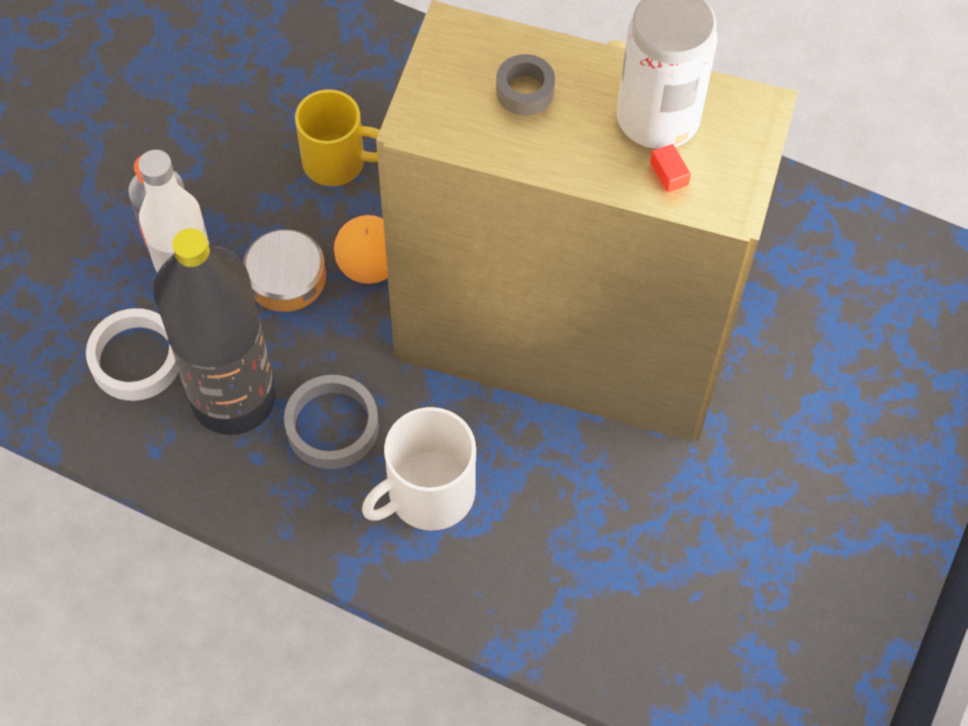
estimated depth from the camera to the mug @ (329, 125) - 6 feet.
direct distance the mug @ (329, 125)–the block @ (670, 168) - 2 feet.
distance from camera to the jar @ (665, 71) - 4 feet.
